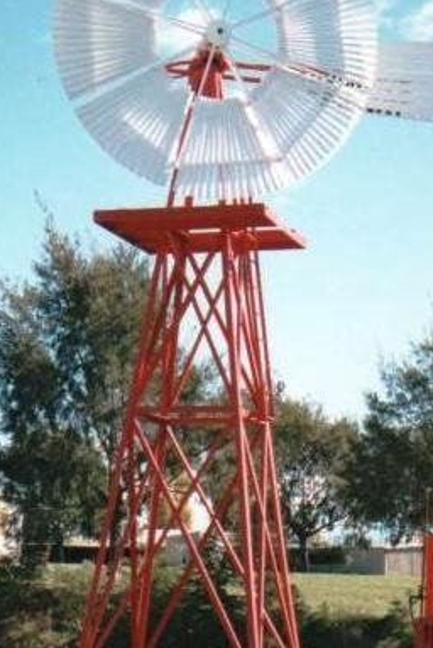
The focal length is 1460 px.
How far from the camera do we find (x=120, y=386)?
3508 cm

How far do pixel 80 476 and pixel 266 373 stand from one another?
1701 cm

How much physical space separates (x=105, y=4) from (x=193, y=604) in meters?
18.0

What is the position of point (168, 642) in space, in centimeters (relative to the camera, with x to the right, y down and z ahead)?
(-107, 708, 3238)

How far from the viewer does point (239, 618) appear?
31.9 m

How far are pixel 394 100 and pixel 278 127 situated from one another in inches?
63.6

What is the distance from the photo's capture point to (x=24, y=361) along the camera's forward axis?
1387 inches

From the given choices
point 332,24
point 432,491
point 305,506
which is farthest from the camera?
point 305,506

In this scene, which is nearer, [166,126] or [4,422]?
[166,126]

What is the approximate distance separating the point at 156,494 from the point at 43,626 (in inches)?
660

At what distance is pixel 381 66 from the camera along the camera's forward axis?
61.1 ft

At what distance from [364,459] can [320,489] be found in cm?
4019

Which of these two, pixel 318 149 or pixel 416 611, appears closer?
pixel 318 149

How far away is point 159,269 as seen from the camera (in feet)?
60.7

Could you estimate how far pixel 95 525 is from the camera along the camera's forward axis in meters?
34.6

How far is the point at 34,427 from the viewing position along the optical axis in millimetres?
35359

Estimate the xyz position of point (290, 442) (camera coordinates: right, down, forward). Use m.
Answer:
(3.37, 5.42, 66.49)

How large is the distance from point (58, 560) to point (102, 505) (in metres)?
9.55

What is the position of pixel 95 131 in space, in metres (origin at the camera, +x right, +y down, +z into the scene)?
(-1.52, -2.43, 18.44)

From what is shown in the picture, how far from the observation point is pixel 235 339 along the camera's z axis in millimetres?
17657

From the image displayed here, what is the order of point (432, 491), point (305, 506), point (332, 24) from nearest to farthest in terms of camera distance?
1. point (332, 24)
2. point (432, 491)
3. point (305, 506)

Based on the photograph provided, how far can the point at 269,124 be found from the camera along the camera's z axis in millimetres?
18145
